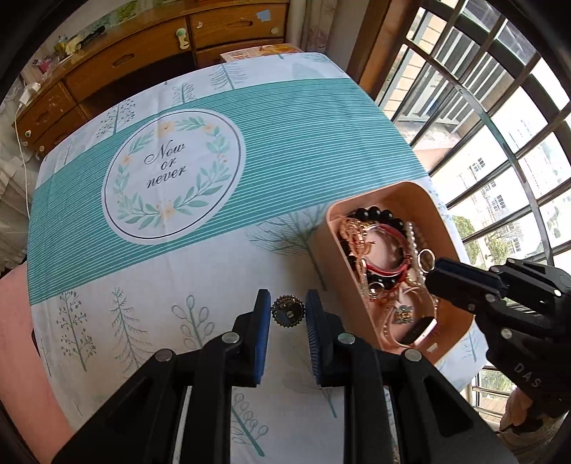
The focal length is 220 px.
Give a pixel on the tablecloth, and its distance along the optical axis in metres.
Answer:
[286,118], 0.264 metres

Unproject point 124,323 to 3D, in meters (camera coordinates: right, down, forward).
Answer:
(-0.171, 0.087, 0.178)

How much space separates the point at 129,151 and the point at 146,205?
0.108 metres

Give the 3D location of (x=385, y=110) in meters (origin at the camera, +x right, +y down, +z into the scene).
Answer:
(0.444, -0.574, 0.757)

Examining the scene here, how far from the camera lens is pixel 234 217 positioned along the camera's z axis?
0.720 ft

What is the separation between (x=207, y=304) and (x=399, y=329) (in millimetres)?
196

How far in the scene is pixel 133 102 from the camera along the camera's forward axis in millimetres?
266

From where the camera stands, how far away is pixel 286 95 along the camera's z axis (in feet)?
0.916

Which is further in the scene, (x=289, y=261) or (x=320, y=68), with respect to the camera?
(x=320, y=68)

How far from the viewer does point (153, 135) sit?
0.245 m

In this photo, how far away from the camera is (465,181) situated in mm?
1261

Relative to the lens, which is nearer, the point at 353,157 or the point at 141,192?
the point at 141,192

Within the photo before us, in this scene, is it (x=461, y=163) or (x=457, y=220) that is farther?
(x=461, y=163)

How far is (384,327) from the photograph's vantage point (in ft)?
0.600

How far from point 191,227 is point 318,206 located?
0.136m

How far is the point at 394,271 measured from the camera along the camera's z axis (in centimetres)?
18.6

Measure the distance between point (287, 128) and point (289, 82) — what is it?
120 mm

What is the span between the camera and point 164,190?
222 mm
